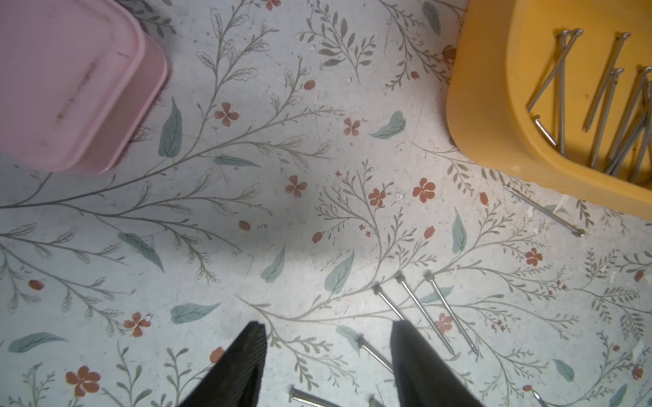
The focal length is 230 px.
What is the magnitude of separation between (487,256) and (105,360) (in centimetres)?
27.2

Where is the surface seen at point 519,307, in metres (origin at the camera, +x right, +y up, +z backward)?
(0.152, -0.077, -0.179)

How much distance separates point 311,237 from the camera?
0.158 meters

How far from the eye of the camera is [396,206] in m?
0.164

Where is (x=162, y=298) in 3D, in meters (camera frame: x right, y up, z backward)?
(-0.106, -0.058, -0.148)

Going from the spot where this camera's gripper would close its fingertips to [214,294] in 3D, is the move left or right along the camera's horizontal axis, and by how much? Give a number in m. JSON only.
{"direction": "left", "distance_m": 0.074}

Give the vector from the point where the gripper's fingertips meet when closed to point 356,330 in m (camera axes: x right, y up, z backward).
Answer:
(0.022, -0.035, -0.069)

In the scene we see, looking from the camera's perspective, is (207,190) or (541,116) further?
(541,116)

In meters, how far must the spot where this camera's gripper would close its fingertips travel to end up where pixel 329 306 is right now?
0.069

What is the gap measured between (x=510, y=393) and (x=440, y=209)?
152 mm

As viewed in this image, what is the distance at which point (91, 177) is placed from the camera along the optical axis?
0.141 m

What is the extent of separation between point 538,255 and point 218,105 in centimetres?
25.8

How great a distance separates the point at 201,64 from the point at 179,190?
77mm

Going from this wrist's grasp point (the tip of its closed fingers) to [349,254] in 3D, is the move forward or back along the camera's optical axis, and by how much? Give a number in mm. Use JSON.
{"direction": "forward", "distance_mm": 67}

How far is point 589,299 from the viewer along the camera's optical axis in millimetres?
186

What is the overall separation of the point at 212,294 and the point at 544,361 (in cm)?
26.2

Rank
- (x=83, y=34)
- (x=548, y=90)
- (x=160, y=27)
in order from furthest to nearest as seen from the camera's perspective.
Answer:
1. (x=548, y=90)
2. (x=160, y=27)
3. (x=83, y=34)

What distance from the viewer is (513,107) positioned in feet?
0.332

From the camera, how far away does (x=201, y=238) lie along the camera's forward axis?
0.492 feet

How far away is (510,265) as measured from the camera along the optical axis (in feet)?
0.580

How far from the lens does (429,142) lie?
16.5 centimetres

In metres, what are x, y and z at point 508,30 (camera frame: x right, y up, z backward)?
(0.080, 0.071, -0.100)

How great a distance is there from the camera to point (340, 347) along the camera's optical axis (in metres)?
0.163

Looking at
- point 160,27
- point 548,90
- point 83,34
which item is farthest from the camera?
point 548,90

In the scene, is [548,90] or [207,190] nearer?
[207,190]

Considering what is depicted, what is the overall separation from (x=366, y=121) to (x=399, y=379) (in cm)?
13.7

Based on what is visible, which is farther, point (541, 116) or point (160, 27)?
point (541, 116)
